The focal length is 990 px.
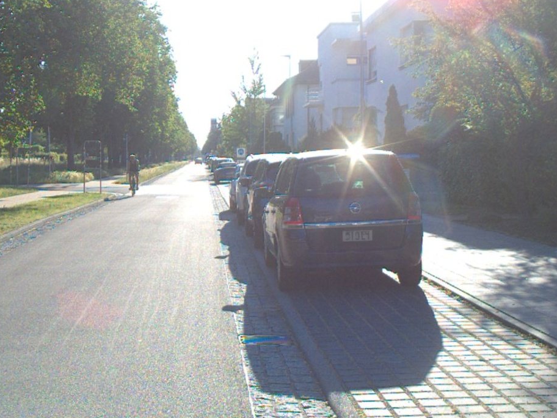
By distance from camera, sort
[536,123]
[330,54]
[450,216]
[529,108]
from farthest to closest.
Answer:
[330,54], [450,216], [536,123], [529,108]

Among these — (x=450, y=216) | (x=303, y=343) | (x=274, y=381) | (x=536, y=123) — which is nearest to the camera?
(x=274, y=381)

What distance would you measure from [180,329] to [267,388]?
8.20 ft

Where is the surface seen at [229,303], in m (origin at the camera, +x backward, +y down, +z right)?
(-11.13, 1.01, -0.55)

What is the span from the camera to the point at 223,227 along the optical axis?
22770 millimetres

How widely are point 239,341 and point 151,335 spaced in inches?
31.7

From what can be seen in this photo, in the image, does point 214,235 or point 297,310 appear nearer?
point 297,310

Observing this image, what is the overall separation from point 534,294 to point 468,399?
4.54 meters

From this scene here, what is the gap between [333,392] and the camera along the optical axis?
699 cm

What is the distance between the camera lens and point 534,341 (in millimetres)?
8612

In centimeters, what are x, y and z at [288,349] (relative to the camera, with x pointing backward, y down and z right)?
(-872, 117, 8)

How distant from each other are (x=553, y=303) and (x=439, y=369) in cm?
306

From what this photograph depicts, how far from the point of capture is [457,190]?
26.7 metres

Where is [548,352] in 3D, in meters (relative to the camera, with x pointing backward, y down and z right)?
(-8.17, 1.08, 2.12)

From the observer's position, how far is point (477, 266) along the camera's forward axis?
13.5 metres

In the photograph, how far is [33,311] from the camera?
10217 millimetres

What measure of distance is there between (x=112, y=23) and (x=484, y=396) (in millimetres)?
35982

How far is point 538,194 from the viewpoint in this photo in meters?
24.6

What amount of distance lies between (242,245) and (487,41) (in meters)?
5.98

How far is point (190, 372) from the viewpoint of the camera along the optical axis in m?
7.61

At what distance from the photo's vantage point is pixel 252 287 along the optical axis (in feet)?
41.6

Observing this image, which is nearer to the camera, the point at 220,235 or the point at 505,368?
the point at 505,368
